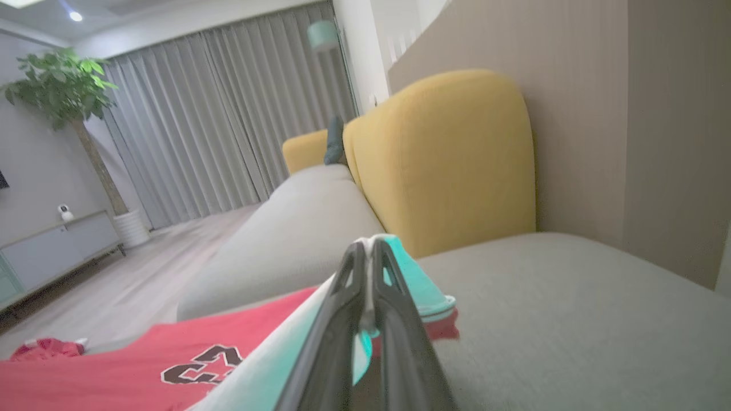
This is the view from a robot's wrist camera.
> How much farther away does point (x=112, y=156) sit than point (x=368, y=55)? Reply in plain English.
Point (x=112, y=156) sits deeper in the scene than point (x=368, y=55), by 1.20 m.
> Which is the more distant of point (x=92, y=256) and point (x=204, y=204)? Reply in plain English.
Of point (x=92, y=256) and point (x=204, y=204), the one with the larger depth is point (x=204, y=204).
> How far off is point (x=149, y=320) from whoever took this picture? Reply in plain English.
Point (x=149, y=320) appears at a camera distance of 1.35 m.
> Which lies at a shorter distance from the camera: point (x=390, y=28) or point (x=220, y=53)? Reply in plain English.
Between point (x=390, y=28) and point (x=220, y=53), the one more in the foreground is point (x=390, y=28).
